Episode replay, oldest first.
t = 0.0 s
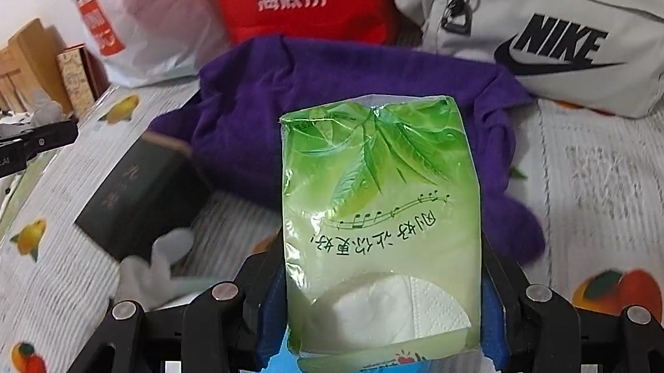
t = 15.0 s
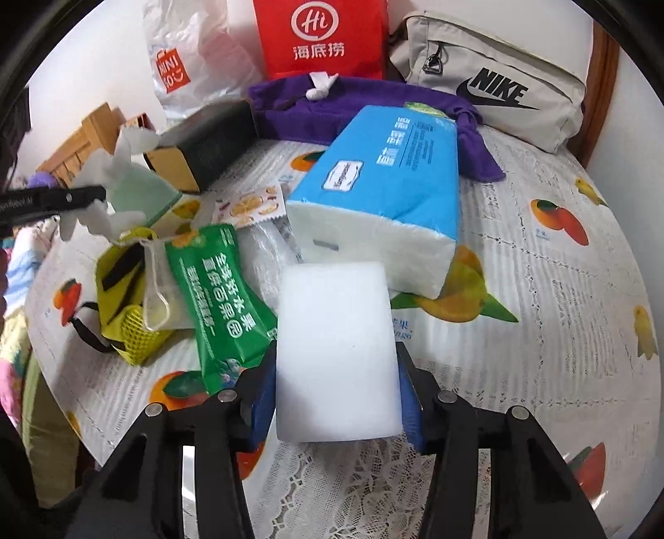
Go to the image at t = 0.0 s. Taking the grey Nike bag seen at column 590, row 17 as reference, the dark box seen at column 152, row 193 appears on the left side in the photo.
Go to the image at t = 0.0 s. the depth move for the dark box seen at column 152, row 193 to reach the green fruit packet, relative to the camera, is closer
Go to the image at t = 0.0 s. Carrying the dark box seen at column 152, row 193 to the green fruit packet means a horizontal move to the right in the frame.
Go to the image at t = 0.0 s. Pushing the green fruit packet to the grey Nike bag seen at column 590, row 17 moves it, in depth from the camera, farther
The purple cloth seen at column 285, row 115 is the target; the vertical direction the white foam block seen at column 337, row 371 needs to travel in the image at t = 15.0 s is up.
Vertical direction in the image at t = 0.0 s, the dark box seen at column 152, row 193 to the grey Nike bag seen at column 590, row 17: up.
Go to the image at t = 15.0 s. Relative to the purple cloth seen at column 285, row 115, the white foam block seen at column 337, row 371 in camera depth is closer.
